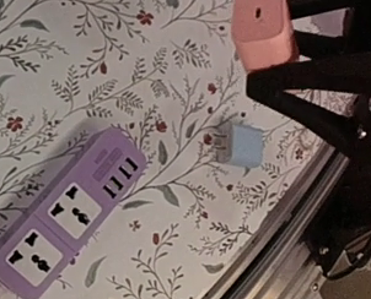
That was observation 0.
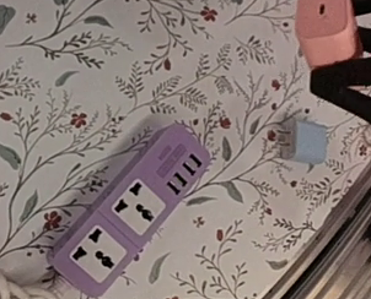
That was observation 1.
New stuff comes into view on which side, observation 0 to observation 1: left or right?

left

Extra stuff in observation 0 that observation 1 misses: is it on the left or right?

right

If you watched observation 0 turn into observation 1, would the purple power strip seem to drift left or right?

right

